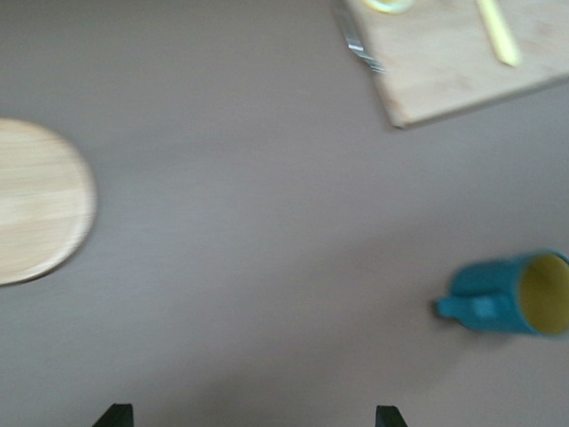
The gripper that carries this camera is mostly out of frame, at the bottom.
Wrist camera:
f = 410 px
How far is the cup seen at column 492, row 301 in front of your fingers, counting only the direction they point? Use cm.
Around 21 centimetres

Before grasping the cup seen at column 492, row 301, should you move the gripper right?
Yes

